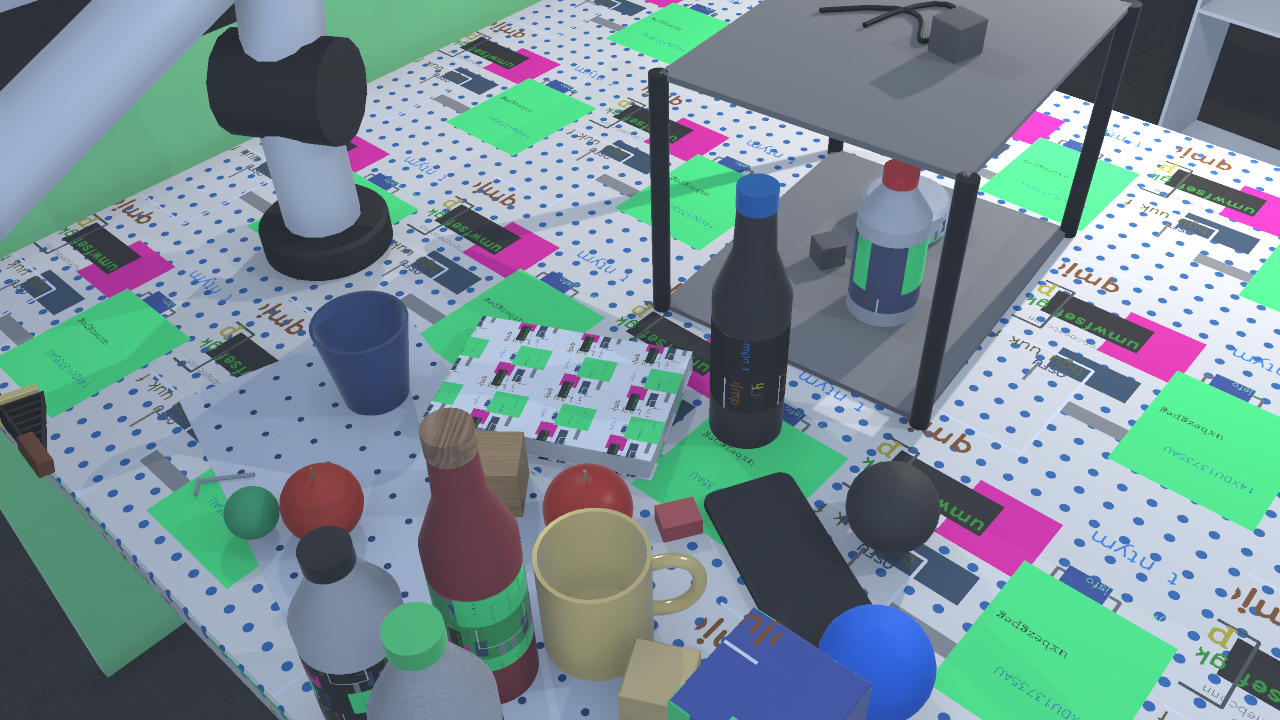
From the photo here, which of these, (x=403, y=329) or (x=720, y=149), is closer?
(x=403, y=329)

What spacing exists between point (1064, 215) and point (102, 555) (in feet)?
3.836

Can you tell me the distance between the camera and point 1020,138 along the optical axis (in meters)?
1.238

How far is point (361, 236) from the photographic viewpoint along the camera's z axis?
3.526ft

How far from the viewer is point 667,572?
819mm

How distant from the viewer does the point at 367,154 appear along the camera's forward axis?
4.093 ft

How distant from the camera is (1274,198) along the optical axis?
114.2cm

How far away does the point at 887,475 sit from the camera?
2.607 feet

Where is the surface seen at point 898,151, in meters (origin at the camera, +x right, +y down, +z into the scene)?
(0.180, -0.145, 0.789)

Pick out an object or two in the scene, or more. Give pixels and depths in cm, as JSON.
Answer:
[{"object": "ball", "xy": [892, 507], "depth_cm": 78.3}, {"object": "mug", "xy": [601, 570], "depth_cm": 79.3}]

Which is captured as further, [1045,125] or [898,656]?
[1045,125]

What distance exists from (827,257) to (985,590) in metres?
0.371

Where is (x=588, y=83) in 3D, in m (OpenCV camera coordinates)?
(-0.062, -0.331, 1.352)

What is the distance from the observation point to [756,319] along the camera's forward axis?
81.5 centimetres

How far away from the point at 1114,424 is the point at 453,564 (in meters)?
0.564

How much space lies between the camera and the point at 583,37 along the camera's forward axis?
1.441m

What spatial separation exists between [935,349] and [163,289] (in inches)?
28.21

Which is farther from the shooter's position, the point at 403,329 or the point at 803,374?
the point at 803,374
